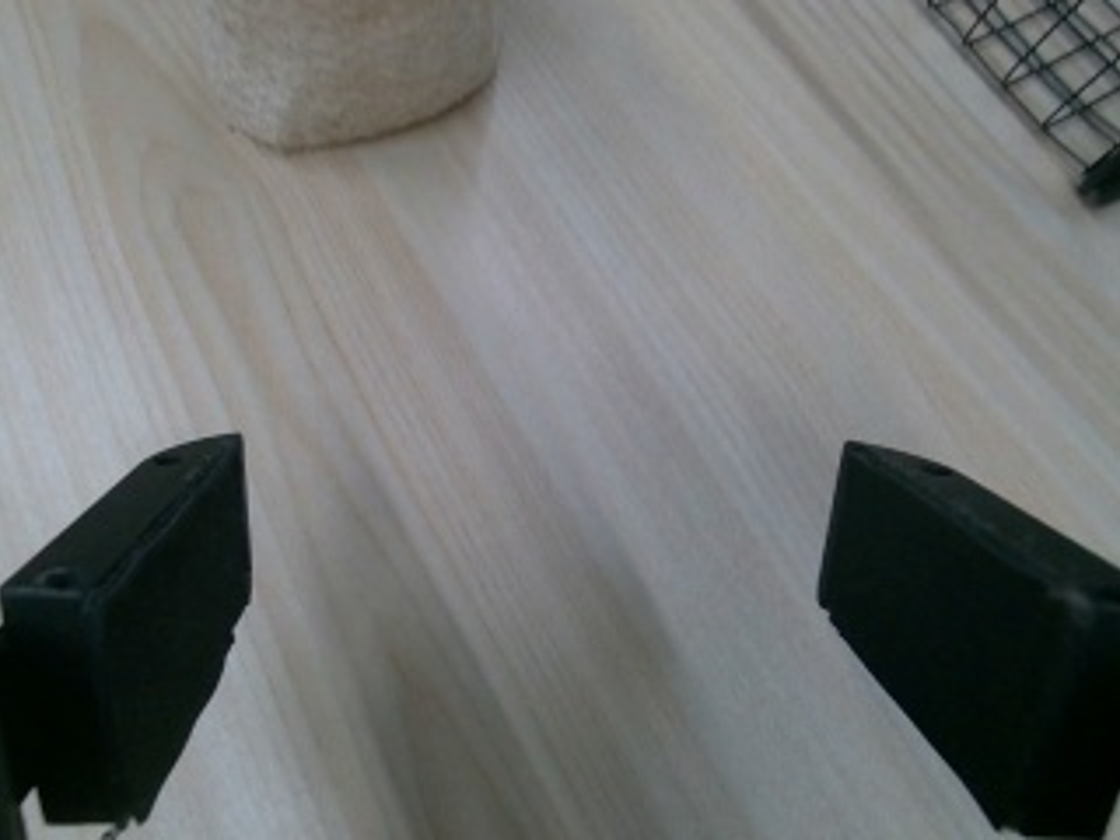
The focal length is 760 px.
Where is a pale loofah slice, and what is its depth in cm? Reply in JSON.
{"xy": [334, 68], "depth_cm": 14.3}
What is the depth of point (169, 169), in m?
0.159
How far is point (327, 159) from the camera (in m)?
0.161
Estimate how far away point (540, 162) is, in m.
0.162
